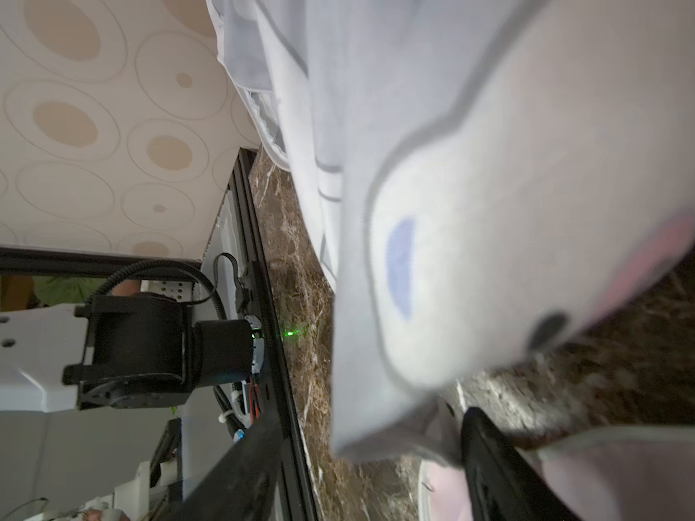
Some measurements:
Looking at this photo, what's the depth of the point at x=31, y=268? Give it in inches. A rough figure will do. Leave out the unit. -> 20
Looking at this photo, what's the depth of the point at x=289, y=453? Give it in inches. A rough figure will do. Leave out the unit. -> 11
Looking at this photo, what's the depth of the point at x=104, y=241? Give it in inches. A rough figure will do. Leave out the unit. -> 21
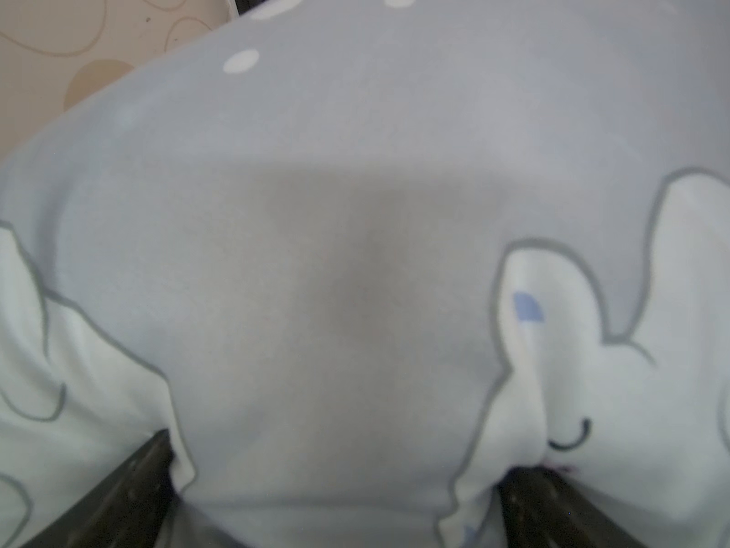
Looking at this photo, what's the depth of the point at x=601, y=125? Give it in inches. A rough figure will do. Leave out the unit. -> 3
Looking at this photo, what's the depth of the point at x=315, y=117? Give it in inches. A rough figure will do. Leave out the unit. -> 3
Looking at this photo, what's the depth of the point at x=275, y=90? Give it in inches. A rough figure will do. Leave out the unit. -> 3
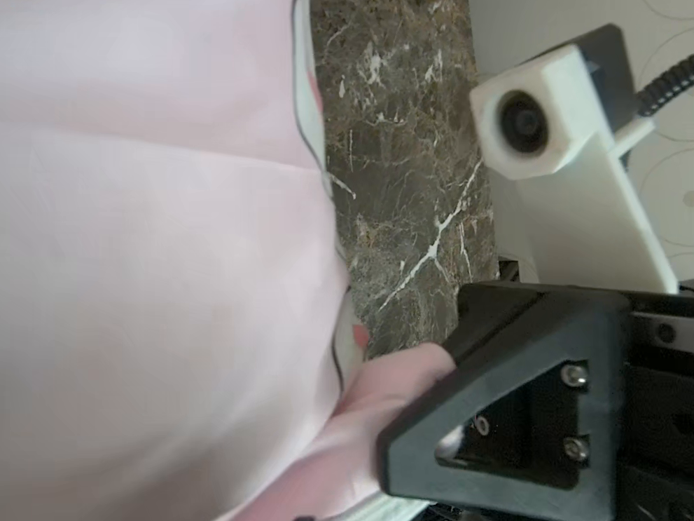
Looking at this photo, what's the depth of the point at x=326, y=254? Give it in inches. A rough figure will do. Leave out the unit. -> 5
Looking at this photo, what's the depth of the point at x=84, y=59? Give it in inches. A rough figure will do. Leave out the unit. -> 3
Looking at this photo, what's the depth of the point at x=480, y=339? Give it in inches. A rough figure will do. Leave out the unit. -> 6
